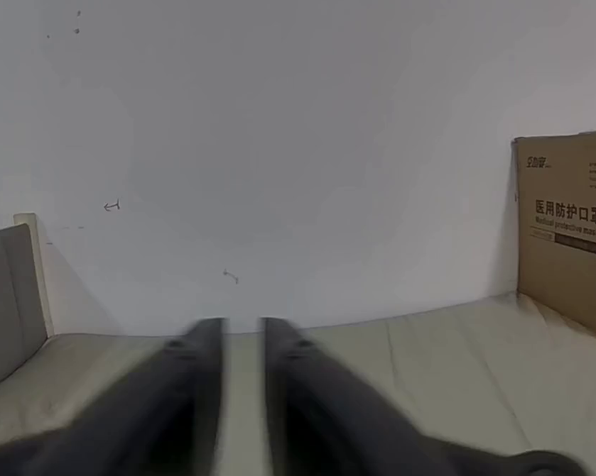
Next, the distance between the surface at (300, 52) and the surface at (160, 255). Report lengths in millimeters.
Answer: 711 millimeters or so.
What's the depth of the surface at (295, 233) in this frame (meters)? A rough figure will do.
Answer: Close to 1.15 meters.
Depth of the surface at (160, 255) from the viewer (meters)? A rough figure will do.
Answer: Roughly 1.12 meters.
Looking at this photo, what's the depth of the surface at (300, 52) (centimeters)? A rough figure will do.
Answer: Somewhere near 105 centimeters.
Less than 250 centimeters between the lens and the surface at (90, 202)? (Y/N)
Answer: Y
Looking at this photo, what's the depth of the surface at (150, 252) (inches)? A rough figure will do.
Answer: Its depth is about 44 inches.
